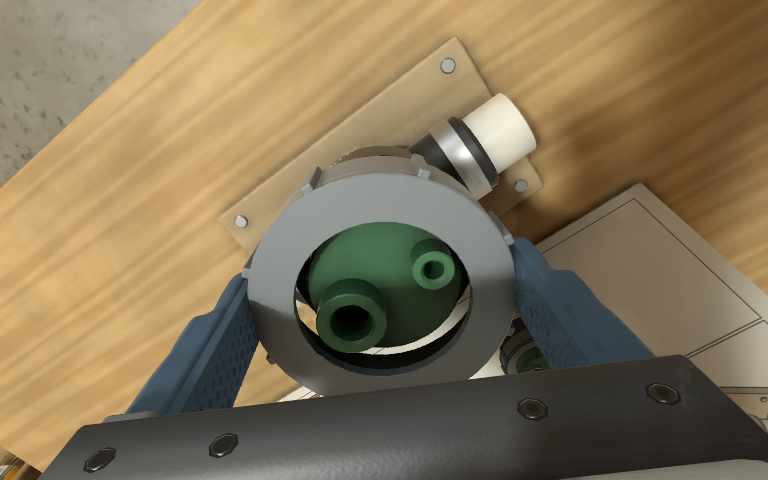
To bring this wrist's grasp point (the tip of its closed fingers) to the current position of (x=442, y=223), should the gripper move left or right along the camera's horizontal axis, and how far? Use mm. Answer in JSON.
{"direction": "right", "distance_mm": 20}

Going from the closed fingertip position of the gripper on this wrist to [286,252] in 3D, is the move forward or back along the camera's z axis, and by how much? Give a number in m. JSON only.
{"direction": "back", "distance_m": 0.027}

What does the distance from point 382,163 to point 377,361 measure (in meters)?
0.088

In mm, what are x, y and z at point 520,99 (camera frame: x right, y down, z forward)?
(78, -80, 236)

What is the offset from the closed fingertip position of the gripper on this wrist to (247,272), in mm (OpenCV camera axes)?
(-45, -4, -24)

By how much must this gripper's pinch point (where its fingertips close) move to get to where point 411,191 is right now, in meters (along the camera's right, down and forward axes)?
(0.009, -0.030, -0.034)

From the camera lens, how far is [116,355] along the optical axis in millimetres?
298

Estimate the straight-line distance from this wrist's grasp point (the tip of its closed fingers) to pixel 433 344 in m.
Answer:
0.041

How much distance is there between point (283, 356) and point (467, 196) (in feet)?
0.286

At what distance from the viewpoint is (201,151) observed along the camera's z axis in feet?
0.796

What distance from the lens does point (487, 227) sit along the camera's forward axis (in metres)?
0.134

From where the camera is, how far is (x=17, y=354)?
29.5 centimetres

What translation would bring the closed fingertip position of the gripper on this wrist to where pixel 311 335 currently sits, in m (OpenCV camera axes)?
(-0.030, 0.026, 0.012)

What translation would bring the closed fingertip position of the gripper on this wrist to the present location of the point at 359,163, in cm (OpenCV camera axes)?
(-0.8, -4.1, -2.1)

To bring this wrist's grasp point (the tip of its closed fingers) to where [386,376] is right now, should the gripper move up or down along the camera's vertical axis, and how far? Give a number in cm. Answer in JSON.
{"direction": "down", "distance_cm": 3.7}

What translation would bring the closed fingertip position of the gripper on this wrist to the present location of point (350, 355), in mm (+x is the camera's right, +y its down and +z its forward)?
(-14, 35, 16)

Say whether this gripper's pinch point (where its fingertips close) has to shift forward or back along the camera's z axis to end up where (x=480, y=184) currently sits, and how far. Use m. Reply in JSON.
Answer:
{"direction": "forward", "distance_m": 0.037}

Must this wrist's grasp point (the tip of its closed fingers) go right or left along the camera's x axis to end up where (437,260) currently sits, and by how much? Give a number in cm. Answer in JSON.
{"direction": "right", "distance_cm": 1.8}

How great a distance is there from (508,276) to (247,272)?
3.48 inches

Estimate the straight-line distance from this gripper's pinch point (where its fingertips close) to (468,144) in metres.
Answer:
0.078
